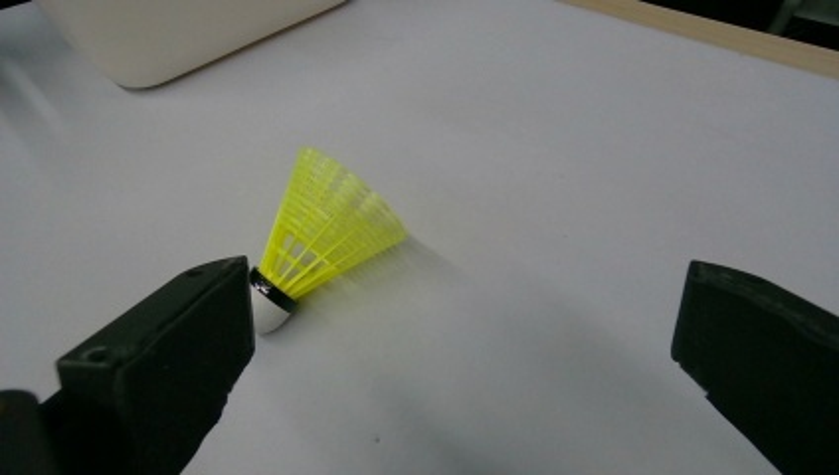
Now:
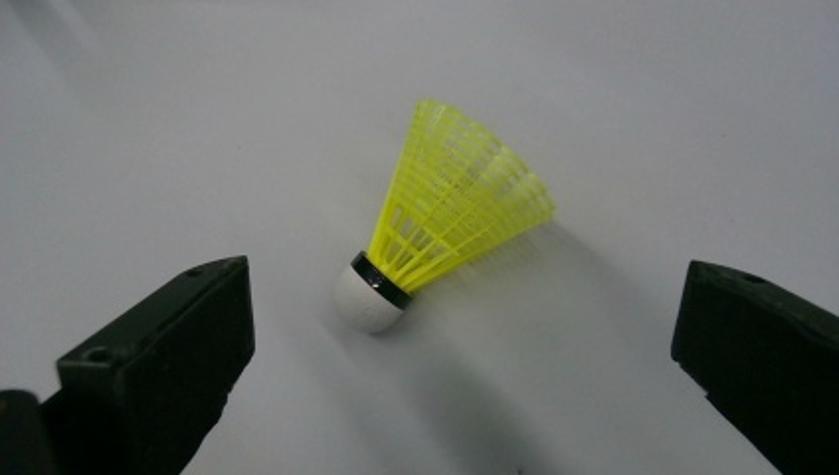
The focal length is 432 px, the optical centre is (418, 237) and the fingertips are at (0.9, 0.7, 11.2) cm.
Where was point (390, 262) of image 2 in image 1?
[281, 276]
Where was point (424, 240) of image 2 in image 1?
[309, 258]
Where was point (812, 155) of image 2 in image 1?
[627, 187]
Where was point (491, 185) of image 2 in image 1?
[362, 215]
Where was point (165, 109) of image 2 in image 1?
[117, 177]
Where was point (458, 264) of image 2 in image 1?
[335, 275]
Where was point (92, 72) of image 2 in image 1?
[59, 151]
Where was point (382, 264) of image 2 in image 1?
[274, 277]
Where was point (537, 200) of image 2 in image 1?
[395, 225]
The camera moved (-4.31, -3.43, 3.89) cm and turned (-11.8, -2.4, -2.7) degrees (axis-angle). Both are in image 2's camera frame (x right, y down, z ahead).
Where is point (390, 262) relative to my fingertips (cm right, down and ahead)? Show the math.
Match in image 1: (281, 276)
Lens distortion: small
Without the rotation = (281, 276) rotated by (11.8, 2.4, 2.7) degrees = (301, 181)
Disparity in x = 301 - 390 = -89 px
Pixels from centre = 301 - 418 = -117 px
Depth = (focal length * move right - pixels from centre * move ahead) / disparity = (432 * (-4.31) - (-117) * 3.89) / (-89) = (-1861.92 - (-455.13)) / (-89) = -1406.79 / (-89) = 15.8 cm
Right of the camera = (x - centre x) * depth / focal length = (390 - 418) * 15.8 / 432 = -1.0 cm
Down from the camera = (y - centre y) * depth / focal length = (262 - 237) * 15.8 / 432 = 0.9 cm
From the fingertips = (right, down, depth) - fingertips = (-1.0, 0.9, 15.8) - (0.9, 0.7, 11.2) = (-1.9, 0.2, 4.6) cm
Between the fingers? no
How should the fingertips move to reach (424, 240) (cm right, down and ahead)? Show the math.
Match in image 1: (309, 258)
Lens distortion: small
Without the rotation = (309, 258) rotated by (11.8, 2.4, 2.7) degrees = (328, 164)
Disparity in x = 328 - 424 = -96 px
Pixels from centre = 328 - 418 = -90 px
Depth = (focal length * move right - pixels from centre * move ahead) / disparity = (432 * (-4.31) - (-90) * 3.89) / (-96) = (-1861.92 - (-350.1)) / (-96) = -1511.82 / (-96) = 15.7 cm
Right of the camera = (x - centre x) * depth / focal length = (424 - 418) * 15.7 / 432 = 0.2 cm
Down from the camera = (y - centre y) * depth / focal length = (240 - 237) * 15.7 / 432 = 0.1 cm
From the fingertips = (right, down, depth) - fingertips = (0.2, 0.1, 15.7) - (0.9, 0.7, 11.2) = (-0.7, -0.6, 4.5) cm
Between the fingers? no
